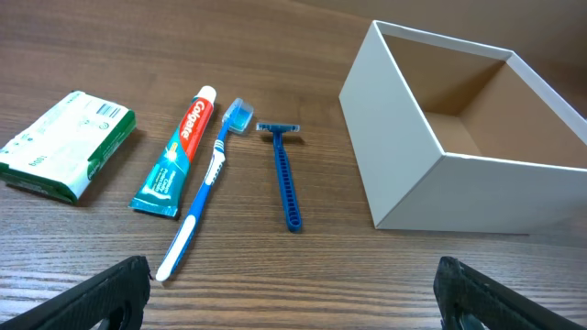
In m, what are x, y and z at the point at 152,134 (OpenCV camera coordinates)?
(-0.130, -0.029, 0.272)

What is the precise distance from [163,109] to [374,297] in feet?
0.84

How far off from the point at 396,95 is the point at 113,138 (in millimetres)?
232

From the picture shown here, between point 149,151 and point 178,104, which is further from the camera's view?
point 178,104

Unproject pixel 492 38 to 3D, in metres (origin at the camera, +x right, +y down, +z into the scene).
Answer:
(0.427, -0.274, 0.637)

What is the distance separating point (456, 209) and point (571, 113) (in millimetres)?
154

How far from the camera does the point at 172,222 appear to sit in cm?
22.4

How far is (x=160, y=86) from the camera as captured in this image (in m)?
0.32

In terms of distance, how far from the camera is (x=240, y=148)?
0.29 meters

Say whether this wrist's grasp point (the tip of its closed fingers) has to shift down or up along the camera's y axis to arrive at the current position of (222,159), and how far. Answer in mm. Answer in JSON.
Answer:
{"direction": "up", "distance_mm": 40}

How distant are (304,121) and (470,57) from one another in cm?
20.7

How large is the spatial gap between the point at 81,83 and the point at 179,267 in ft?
0.71

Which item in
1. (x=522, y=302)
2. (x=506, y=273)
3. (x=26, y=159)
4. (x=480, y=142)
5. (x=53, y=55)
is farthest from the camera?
(x=480, y=142)

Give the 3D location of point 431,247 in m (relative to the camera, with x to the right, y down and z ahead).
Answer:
(0.124, 0.074, 0.268)

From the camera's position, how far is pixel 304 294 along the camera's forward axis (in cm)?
21.4

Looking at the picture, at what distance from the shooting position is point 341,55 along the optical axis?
0.45 m

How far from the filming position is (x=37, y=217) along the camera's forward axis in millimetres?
203

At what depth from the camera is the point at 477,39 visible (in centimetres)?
63.6

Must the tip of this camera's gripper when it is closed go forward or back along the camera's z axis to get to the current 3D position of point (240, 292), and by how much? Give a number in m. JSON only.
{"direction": "forward", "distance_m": 0.109}

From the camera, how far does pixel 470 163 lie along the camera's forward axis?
200 mm

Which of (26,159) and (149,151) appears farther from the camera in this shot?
(149,151)

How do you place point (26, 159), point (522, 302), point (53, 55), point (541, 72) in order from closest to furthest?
point (522, 302), point (26, 159), point (53, 55), point (541, 72)

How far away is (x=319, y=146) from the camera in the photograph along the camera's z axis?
315mm

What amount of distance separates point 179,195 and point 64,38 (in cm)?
25.2

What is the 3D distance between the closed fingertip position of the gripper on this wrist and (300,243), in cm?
14.6

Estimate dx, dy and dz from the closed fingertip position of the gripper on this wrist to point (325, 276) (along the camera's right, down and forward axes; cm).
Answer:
(2.4, 5.1, 13.1)

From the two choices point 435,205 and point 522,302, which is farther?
point 435,205
